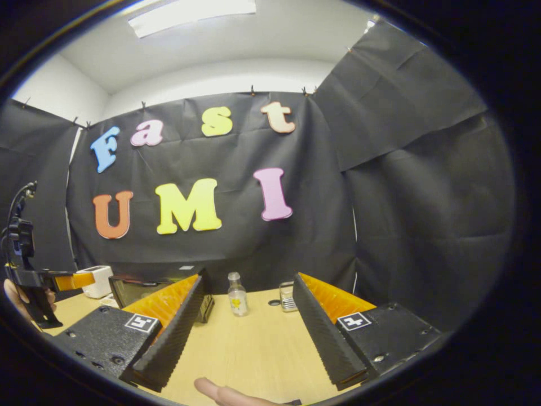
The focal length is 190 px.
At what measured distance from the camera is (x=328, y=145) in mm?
1004

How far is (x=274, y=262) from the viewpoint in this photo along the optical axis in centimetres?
89.3

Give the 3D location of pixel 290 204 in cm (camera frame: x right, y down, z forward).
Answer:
(10.5, 0.8, 94.7)

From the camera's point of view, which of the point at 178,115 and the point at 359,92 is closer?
the point at 359,92

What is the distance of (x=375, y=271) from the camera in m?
0.751

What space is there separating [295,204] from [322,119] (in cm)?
66.5

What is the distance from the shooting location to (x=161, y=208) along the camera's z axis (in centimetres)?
84.0

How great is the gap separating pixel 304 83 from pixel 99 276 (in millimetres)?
1962

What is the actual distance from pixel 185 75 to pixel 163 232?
1561mm

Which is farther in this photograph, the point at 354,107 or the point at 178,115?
the point at 178,115

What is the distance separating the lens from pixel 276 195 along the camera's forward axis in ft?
3.096

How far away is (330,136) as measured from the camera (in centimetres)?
101.2

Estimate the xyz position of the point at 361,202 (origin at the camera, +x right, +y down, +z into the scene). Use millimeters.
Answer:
(475, -4, 862)

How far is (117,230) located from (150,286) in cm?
59.6

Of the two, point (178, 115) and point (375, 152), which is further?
point (178, 115)

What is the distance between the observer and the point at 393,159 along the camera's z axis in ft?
2.039

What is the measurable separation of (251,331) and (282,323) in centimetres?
10.4

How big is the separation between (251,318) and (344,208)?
76.9 centimetres

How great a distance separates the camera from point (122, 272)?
0.662m

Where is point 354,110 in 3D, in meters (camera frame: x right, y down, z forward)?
(0.457, -0.539, 0.757)

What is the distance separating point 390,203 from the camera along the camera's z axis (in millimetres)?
673
